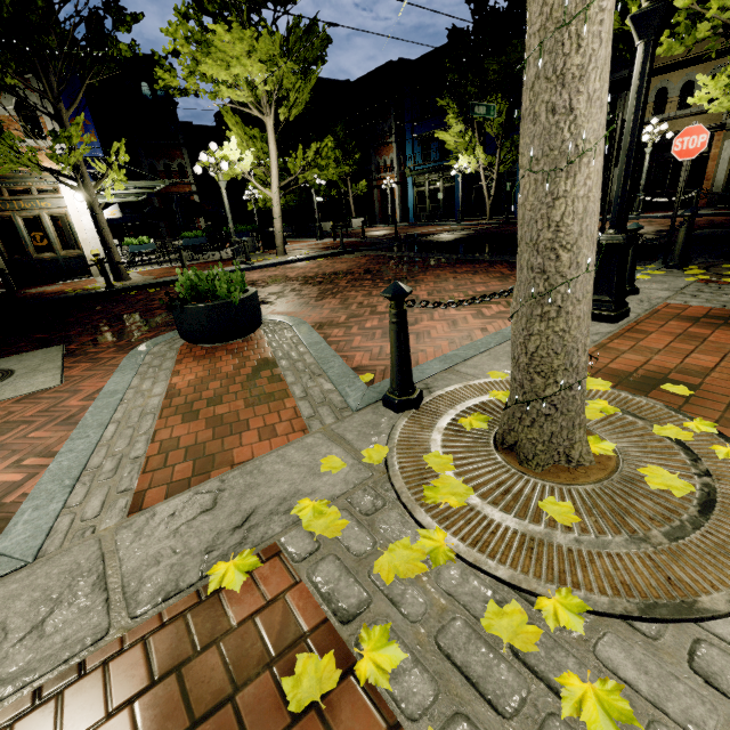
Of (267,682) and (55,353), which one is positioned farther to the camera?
(55,353)

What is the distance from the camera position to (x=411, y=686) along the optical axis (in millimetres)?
1099

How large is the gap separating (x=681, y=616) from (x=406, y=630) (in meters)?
0.90

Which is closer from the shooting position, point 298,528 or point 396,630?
point 396,630

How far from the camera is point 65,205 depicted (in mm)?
12555

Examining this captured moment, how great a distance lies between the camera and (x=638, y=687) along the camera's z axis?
1046 millimetres

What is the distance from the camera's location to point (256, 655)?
1.25 m

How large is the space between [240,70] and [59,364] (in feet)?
33.0

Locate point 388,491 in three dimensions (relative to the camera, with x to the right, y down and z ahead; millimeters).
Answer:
(119, 644, 1865)

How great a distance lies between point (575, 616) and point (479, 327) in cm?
363

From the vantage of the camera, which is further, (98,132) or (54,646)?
(98,132)

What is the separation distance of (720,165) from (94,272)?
2675 centimetres

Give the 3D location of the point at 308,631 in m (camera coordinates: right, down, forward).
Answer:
(-0.20, 0.95, 1.30)

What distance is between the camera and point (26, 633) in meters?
1.36

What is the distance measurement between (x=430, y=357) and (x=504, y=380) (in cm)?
105

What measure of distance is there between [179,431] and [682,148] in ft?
25.6

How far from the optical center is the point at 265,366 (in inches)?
145

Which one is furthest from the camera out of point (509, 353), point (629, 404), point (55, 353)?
point (55, 353)

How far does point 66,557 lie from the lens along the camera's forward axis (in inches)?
65.7

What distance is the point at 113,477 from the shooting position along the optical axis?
86.1 inches

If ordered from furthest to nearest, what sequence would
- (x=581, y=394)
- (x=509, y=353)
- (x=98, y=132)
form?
1. (x=98, y=132)
2. (x=509, y=353)
3. (x=581, y=394)

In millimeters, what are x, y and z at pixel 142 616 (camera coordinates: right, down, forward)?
(-841, 949, 1377)

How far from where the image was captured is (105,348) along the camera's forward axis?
17.2ft
